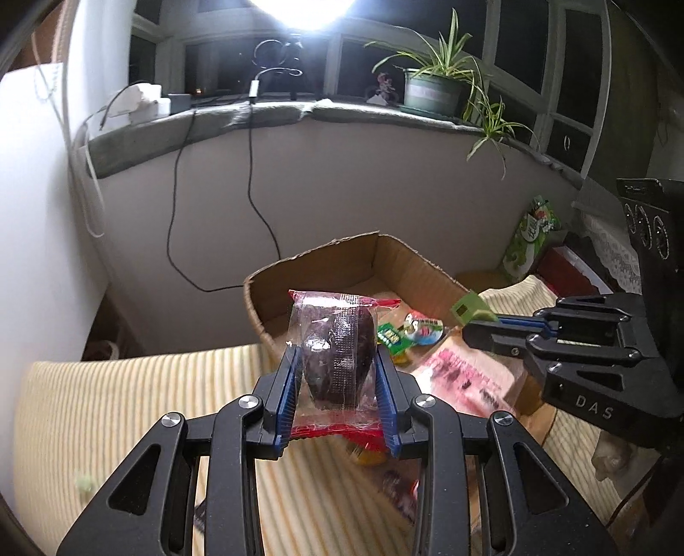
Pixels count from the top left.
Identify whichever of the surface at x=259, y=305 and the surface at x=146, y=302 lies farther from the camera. That's the surface at x=146, y=302.
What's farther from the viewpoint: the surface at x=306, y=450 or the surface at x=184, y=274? The surface at x=184, y=274 sits farther back.
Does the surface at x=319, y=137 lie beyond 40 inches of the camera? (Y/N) N
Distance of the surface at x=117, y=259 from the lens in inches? Roughly 16.2 inches from the viewpoint.
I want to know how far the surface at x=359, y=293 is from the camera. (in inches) Around 11.8 inches.
